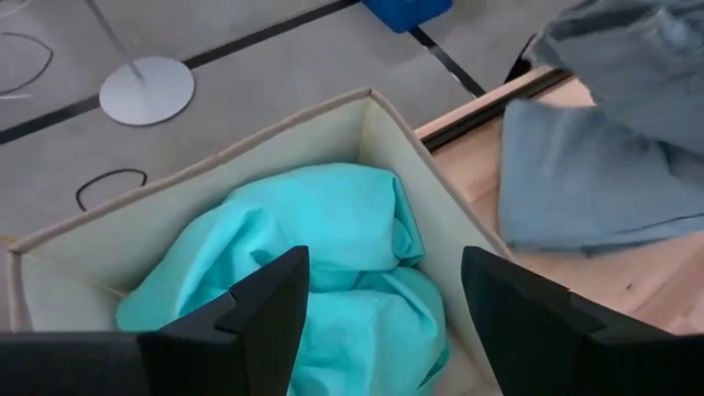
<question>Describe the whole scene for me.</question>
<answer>Two dark gripper fingers reach over an open cream fabric box holding a crumpled turquoise cloth. To the right, grey-blue fabric lies on a light wooden surface. Behind the box is a grey tiled floor with dark lines, a round white base with a thin pole, and part of a bright blue object.</answer>
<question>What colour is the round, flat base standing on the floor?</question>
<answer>White</answer>
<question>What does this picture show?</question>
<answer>It shows a gripper above an open fabric box with a crumpled turquoise cloth inside, next to a wooden surface with grey-blue fabric on it.</answer>
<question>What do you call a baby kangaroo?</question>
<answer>A joey</answer>
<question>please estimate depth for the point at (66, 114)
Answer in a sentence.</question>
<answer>The point at (66, 114) sits about 1494 millimeters away.</answer>
